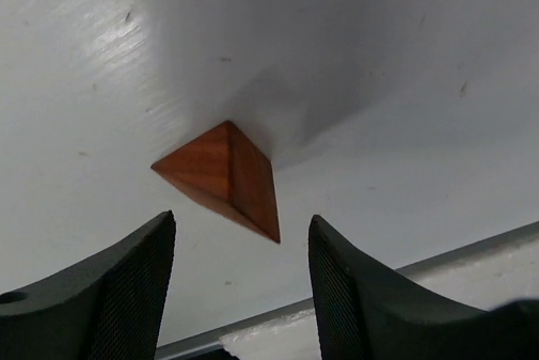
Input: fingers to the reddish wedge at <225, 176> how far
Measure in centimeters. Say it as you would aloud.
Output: two centimetres
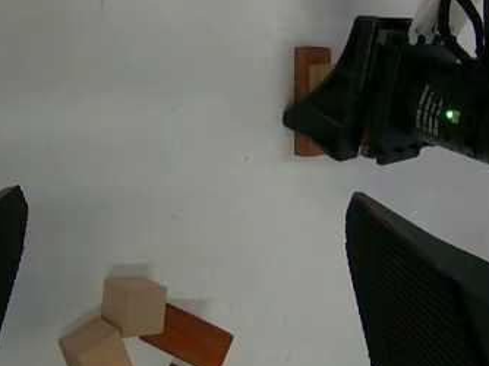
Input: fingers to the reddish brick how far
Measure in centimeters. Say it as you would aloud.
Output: twenty-seven centimetres
